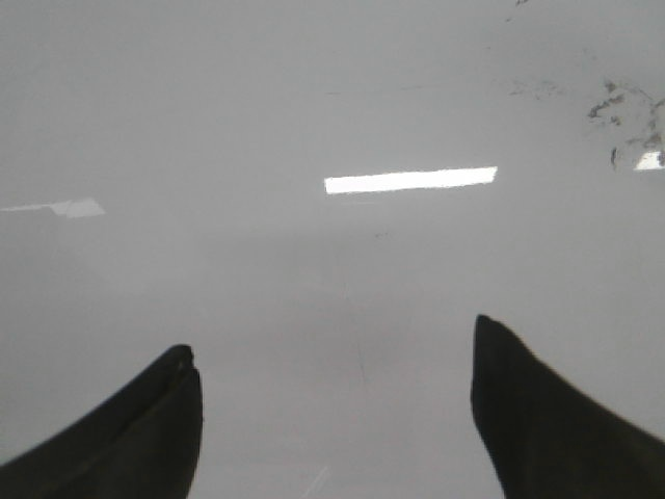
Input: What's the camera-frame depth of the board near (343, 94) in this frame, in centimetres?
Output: 36.1 cm
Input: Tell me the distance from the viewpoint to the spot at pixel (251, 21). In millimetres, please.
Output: 362 mm
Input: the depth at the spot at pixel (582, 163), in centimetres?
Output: 35.5 cm
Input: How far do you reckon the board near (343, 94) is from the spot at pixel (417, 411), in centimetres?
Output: 23.4 cm
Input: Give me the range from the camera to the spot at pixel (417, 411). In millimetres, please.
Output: 373 mm
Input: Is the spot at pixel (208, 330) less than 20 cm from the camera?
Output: No
